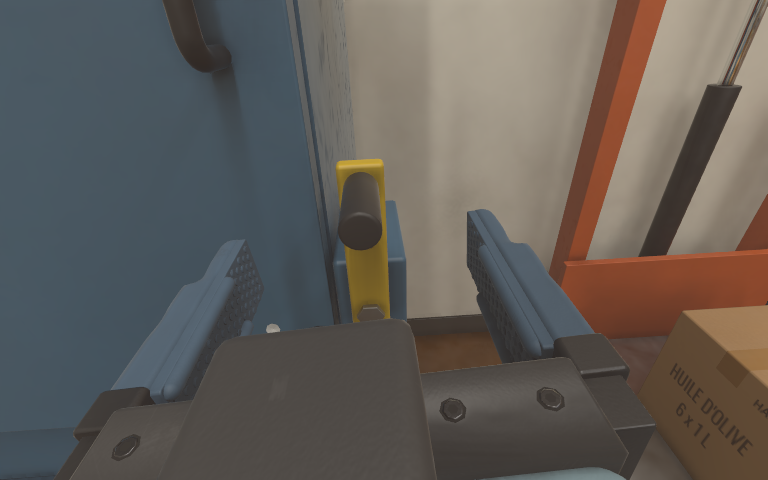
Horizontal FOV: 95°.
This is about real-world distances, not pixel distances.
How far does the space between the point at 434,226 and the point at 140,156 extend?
0.861 meters

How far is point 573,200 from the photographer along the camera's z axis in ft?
2.882

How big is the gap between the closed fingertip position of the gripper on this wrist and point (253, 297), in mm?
50

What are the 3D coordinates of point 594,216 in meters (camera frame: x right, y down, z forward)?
(0.514, -0.057, 0.858)

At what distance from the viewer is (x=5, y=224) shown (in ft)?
0.782

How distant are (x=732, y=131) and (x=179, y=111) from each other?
1.274 meters

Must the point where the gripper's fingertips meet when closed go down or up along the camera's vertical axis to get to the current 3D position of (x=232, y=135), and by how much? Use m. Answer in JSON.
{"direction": "up", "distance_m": 0.069}

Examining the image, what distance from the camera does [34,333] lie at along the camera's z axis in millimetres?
289

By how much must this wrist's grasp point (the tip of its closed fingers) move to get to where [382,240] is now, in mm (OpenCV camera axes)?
(9, -5, 83)

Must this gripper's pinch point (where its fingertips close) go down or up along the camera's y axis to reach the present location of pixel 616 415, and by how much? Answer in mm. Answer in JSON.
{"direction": "down", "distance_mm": 30}

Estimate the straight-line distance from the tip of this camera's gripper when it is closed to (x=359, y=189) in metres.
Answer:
0.045

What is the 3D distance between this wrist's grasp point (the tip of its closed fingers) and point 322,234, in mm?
109

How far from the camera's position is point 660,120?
897mm

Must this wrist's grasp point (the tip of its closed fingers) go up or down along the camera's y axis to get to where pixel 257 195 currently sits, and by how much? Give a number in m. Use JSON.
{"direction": "up", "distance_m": 0.035}

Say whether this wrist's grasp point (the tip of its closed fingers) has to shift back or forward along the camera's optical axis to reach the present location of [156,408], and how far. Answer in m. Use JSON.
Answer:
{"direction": "back", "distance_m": 0.086}

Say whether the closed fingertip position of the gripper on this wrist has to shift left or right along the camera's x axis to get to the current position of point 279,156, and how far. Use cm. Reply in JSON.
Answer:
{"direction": "left", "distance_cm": 5.6}

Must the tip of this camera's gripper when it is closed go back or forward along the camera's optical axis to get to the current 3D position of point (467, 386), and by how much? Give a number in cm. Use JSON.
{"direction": "back", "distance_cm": 9.0}

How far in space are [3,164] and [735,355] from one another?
0.987 metres

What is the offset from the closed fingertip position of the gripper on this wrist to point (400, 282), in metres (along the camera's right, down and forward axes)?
(0.024, 0.028, 0.120)

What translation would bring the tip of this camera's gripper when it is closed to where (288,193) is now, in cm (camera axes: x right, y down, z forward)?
(-5.4, -3.6, 7.9)
